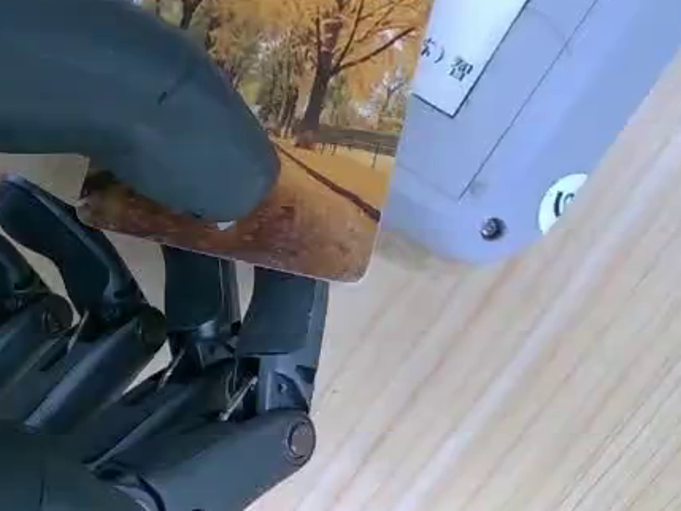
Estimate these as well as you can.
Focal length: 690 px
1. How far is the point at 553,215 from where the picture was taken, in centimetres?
13.8 centimetres.
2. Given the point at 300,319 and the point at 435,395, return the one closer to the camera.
The point at 300,319.
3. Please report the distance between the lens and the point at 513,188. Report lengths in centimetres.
13.6 centimetres.
